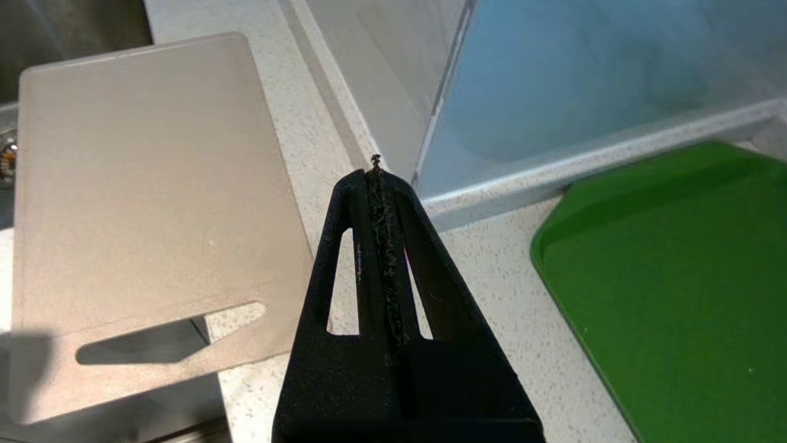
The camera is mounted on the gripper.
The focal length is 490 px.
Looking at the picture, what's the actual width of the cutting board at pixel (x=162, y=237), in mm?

252 mm.

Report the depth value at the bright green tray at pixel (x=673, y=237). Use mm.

450 mm.

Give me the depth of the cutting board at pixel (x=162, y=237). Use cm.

43.8 cm.

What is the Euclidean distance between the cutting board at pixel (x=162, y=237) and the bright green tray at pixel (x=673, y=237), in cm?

47.2 cm.

